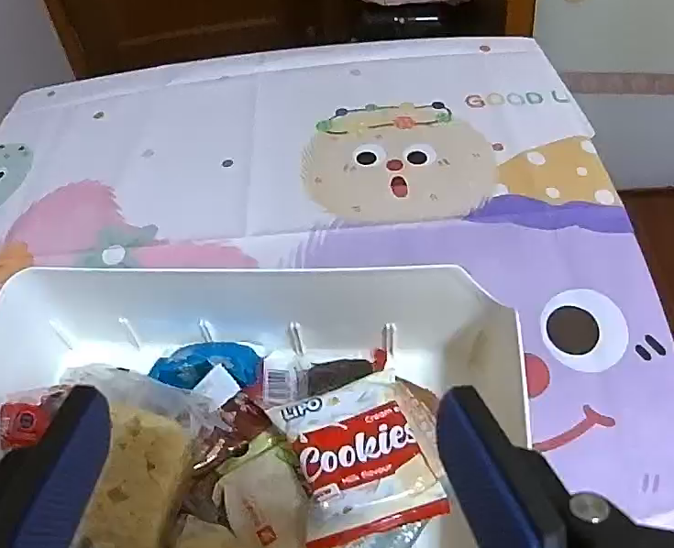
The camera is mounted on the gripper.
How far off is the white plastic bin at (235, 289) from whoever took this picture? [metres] 0.331 m
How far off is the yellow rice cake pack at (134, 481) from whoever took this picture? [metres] 0.245 m
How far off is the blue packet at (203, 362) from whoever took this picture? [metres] 0.335 m
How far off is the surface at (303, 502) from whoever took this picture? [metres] 0.257 m
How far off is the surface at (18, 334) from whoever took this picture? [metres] 0.332 m
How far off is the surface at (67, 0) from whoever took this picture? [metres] 1.483 m
